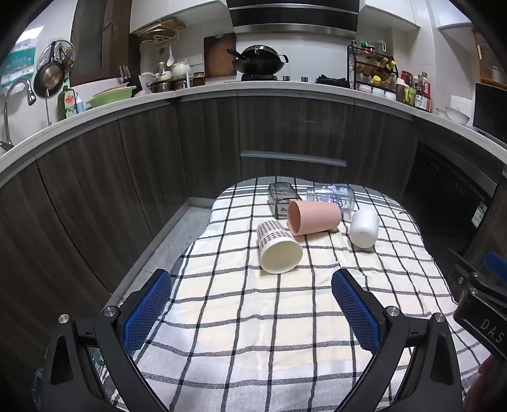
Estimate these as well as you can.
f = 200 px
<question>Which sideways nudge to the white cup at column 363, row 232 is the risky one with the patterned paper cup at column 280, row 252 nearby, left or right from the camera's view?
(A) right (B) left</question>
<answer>(B) left</answer>
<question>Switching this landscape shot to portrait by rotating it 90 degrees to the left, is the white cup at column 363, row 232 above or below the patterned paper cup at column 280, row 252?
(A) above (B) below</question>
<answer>(A) above</answer>
